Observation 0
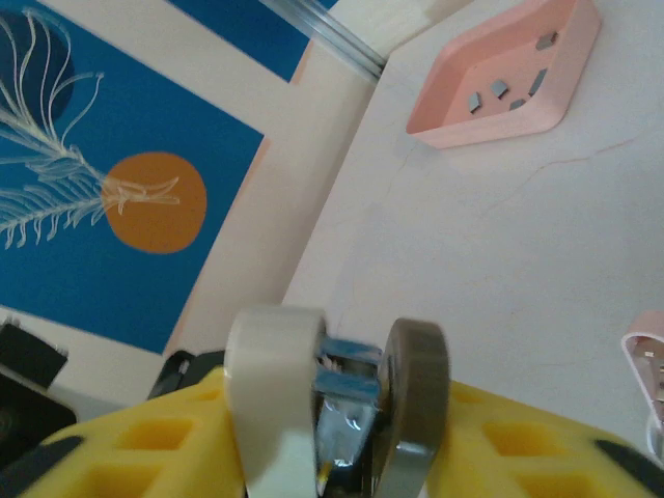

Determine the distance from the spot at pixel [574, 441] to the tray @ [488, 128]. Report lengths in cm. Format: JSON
{"answer_cm": 36.6}

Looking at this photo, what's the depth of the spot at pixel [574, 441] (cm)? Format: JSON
{"answer_cm": 6.3}

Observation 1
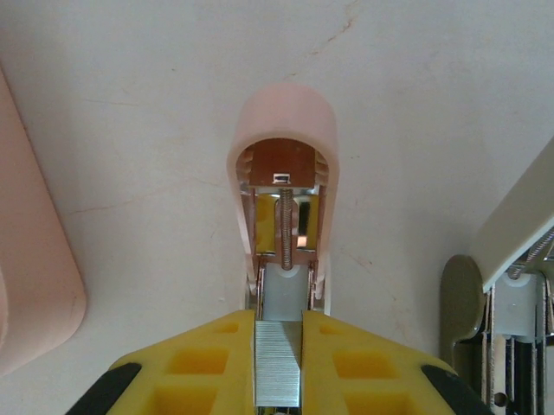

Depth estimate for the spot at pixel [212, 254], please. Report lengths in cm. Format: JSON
{"answer_cm": 12.8}

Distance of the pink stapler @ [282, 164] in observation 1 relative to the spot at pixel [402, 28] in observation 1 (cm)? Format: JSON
{"answer_cm": 11.0}

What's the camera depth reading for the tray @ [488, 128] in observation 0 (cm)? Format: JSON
{"answer_cm": 38.1}

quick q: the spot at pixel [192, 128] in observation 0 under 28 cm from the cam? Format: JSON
{"answer": false}

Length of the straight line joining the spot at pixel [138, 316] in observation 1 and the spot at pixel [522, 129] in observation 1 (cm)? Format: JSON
{"answer_cm": 16.1}

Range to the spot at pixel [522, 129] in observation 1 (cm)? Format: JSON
{"answer_cm": 12.8}

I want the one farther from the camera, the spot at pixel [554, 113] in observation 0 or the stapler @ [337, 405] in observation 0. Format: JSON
{"answer": "spot at pixel [554, 113] in observation 0"}

